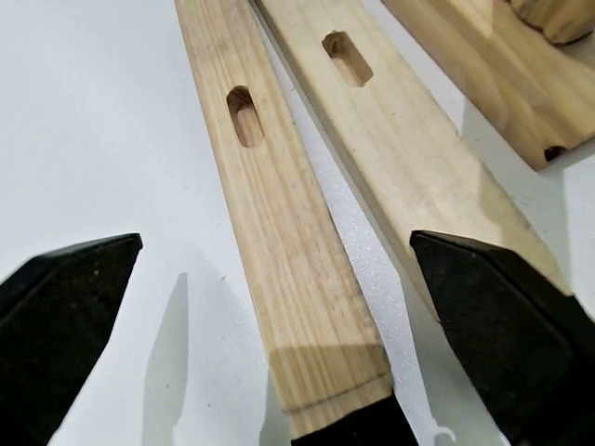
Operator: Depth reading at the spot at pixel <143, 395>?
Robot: Estimated at 0.11 m.
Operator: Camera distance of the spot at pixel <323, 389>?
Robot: 0.09 m.
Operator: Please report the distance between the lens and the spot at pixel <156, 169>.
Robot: It's about 0.15 m away.
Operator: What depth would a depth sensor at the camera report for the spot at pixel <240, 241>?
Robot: Depth: 0.11 m.
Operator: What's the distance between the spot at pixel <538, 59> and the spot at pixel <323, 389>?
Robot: The distance is about 0.16 m.
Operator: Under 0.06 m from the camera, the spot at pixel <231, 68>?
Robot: no
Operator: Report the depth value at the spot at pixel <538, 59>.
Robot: Close to 0.12 m.
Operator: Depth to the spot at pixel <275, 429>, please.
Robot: The spot at pixel <275, 429> sits about 0.10 m away.
